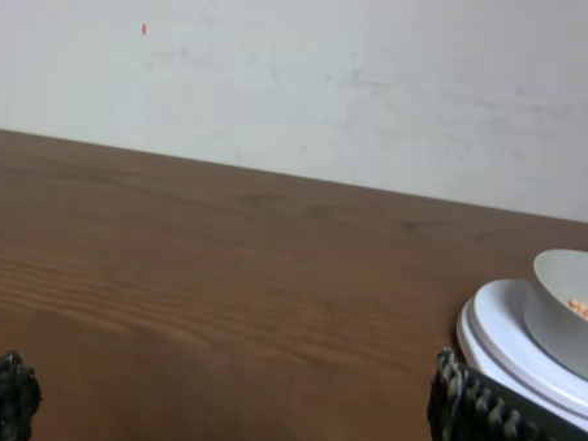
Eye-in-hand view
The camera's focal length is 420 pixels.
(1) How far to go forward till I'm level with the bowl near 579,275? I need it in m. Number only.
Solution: 0.218
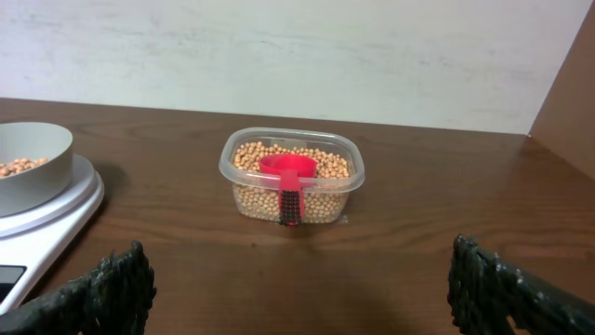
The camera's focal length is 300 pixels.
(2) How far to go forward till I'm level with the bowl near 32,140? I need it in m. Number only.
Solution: 0.236
